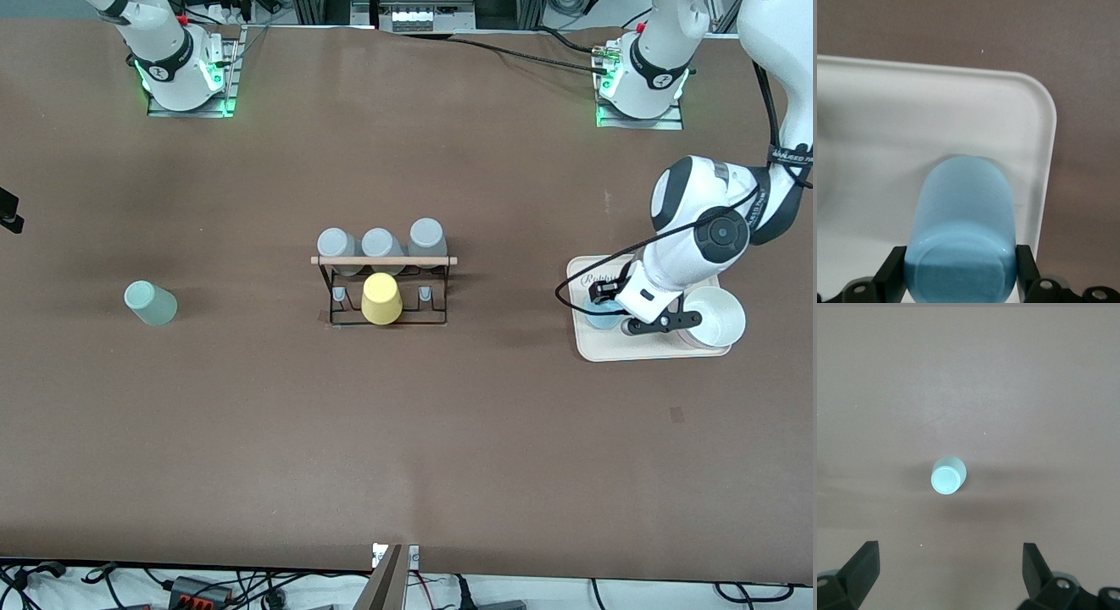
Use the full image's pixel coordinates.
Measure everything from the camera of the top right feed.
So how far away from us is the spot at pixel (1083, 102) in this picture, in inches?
8 inches.
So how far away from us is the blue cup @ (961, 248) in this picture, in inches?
5 inches.
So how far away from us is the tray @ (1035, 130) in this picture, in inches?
8 inches.
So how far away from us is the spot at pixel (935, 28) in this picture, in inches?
8 inches.
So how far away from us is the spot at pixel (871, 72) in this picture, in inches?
8 inches.
